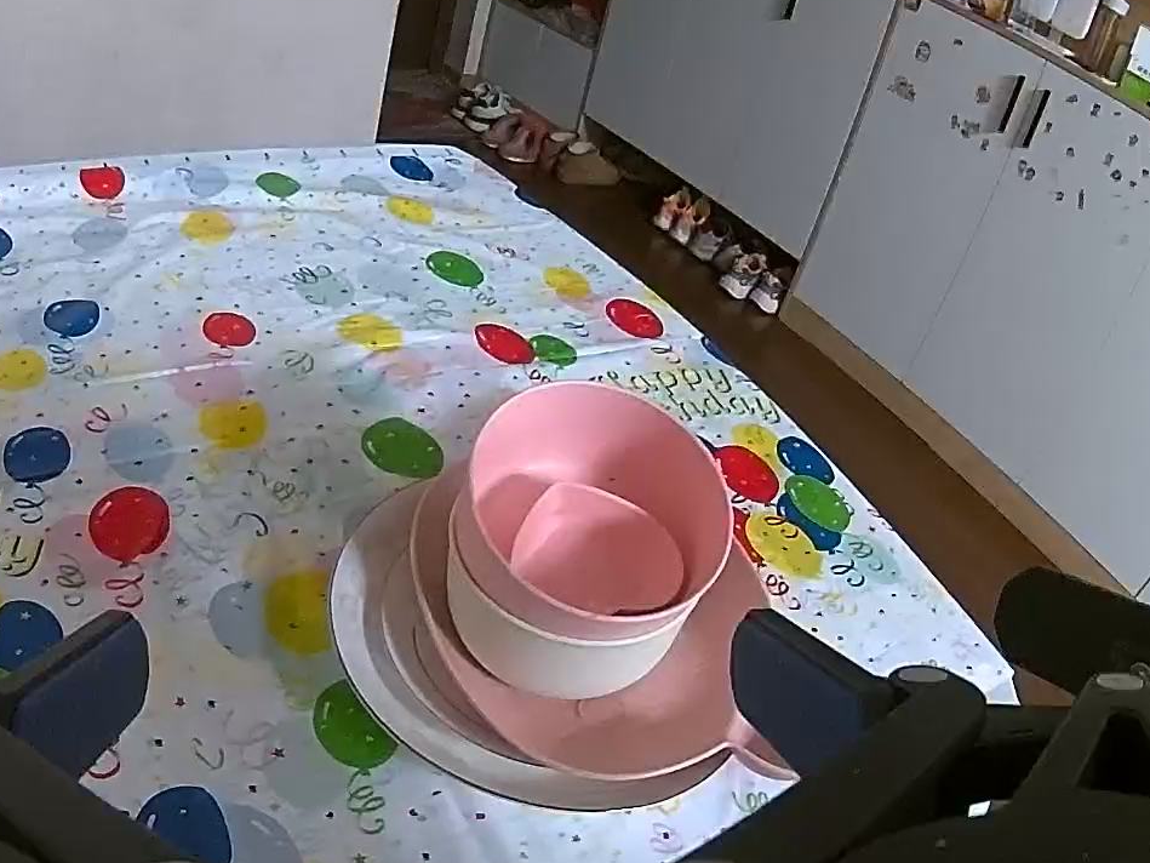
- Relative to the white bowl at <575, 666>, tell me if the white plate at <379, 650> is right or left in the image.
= left
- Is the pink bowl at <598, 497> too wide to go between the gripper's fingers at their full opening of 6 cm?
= Yes
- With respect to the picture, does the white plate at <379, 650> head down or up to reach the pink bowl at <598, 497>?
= up
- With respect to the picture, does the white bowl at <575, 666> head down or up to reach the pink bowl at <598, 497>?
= up
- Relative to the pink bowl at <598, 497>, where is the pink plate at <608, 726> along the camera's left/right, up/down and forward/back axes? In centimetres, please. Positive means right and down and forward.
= (+0.3, +9.7, -2.7)
